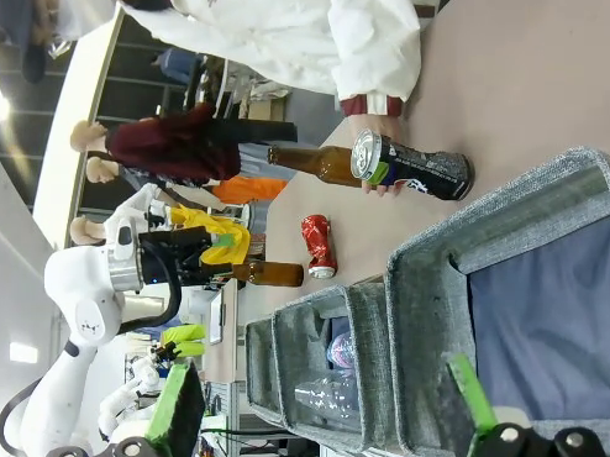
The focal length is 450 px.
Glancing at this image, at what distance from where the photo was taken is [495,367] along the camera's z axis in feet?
1.35

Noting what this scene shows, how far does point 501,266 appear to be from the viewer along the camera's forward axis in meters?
0.42

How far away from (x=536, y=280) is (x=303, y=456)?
2.39 metres

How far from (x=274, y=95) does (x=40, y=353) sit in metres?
3.69

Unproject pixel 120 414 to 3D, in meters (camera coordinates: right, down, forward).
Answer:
(-1.090, 1.078, 2.336)

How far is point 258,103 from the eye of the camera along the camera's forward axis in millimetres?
4251

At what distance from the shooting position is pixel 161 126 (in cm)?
200.7

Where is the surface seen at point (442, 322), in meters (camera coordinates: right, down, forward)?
(0.153, 0.104, 0.478)

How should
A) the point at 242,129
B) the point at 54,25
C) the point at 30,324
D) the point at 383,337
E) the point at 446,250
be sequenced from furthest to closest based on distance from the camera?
the point at 30,324, the point at 242,129, the point at 54,25, the point at 383,337, the point at 446,250

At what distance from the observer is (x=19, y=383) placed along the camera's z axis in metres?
3.43

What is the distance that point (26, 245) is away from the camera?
3871 mm

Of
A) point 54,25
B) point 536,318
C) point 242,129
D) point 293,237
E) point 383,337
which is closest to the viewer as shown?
point 536,318

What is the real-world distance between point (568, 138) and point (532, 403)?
24.5 centimetres

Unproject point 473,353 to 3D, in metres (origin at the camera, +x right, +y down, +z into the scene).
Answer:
(0.180, 0.132, 0.444)

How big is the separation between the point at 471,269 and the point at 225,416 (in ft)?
7.04

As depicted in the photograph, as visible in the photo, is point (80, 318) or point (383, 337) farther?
point (80, 318)

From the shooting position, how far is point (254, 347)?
1095mm

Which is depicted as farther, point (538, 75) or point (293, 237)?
point (293, 237)

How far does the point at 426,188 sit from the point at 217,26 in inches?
20.03

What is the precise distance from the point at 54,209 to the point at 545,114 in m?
5.70

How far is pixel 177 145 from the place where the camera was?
205.2cm

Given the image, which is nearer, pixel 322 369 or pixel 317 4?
pixel 317 4

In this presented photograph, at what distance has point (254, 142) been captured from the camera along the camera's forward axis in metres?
2.30
